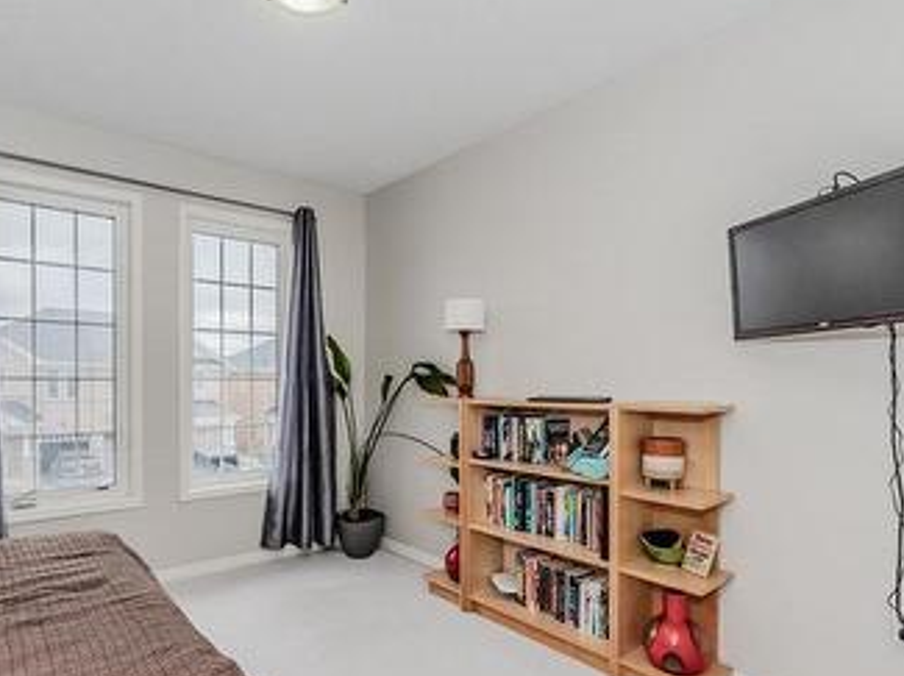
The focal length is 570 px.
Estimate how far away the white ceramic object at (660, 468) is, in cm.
214.3
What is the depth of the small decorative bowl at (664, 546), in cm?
218.3
